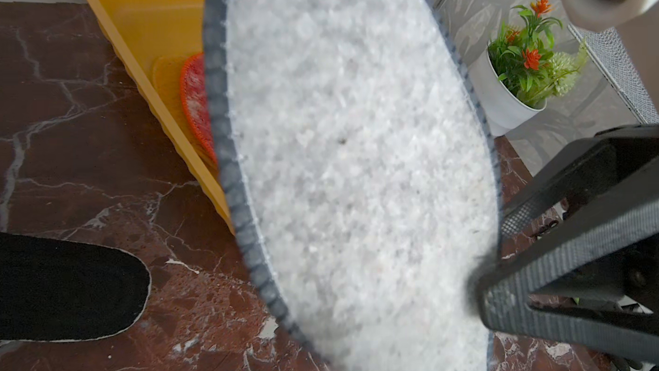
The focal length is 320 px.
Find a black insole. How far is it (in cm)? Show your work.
Location: (10, 285)
Endpoints: (36, 340), (38, 238)
Apparent span = sqrt((38 - 36)^2 + (340 - 238)^2) = 102 px
True span: about 6.7 cm
Depth = focal length * true span / apparent span = 320 * 6.7 / 102 = 21.0 cm
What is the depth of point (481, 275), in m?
0.105
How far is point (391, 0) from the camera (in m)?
0.084
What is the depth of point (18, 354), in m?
0.210
